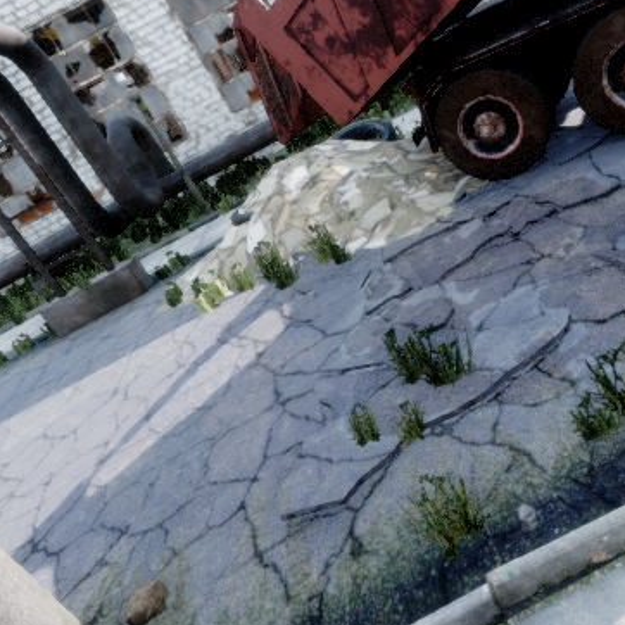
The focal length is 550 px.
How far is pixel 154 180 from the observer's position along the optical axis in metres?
14.5

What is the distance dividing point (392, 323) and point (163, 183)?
1225 centimetres

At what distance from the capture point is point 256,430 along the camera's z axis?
14.6 feet

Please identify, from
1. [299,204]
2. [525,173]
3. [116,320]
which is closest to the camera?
[525,173]

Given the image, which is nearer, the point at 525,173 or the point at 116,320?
the point at 525,173

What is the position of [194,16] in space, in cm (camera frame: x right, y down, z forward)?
(-702, -1797, 3265)

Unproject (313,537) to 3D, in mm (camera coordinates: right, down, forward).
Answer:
(32, 1207, 3210)

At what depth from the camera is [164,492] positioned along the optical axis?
444 cm

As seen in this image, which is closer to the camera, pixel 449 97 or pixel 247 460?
pixel 247 460

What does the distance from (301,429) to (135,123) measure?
13.4 m

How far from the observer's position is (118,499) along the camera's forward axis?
15.5 feet

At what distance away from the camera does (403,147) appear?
815 cm

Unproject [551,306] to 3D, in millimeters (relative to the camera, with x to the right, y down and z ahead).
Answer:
(1676, -48, 3687)

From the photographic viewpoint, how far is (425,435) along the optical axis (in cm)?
335

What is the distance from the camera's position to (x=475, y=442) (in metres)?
3.08

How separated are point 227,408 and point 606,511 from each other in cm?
334

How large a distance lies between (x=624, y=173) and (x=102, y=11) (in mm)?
36178

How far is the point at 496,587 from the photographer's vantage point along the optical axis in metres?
2.23

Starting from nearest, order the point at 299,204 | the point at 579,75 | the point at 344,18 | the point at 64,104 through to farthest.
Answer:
the point at 579,75
the point at 344,18
the point at 299,204
the point at 64,104

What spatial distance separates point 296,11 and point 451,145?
7.39ft

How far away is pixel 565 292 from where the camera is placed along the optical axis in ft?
12.2

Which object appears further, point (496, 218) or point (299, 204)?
point (299, 204)

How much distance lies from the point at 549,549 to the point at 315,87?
539 centimetres
